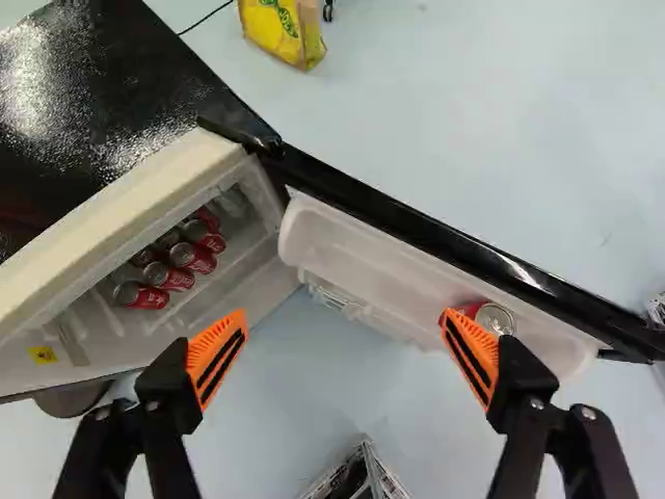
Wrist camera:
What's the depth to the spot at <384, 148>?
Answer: 1.205 meters
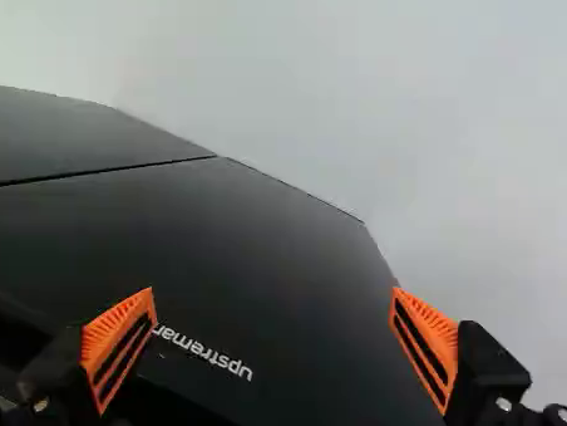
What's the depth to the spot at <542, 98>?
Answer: 0.789 meters
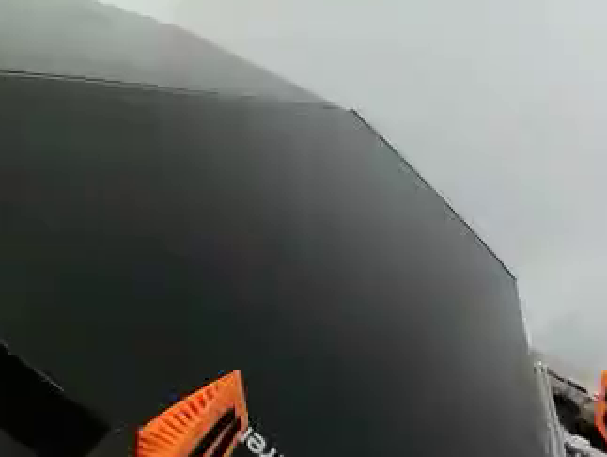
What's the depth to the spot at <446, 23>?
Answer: 0.798 meters
